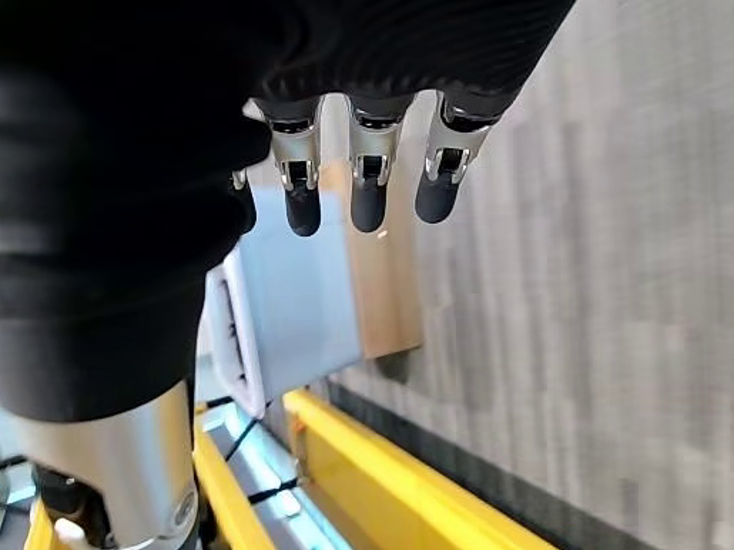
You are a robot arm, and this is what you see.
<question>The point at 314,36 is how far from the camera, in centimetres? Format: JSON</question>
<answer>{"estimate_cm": 6}</answer>
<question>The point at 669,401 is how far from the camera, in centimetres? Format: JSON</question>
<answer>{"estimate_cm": 59}</answer>
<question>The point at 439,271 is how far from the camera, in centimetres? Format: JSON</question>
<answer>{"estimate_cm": 91}</answer>
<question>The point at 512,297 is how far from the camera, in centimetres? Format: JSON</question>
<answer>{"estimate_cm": 77}</answer>
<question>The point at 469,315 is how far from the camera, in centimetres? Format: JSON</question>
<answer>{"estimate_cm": 87}</answer>
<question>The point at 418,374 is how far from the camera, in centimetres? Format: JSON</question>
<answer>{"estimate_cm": 105}</answer>
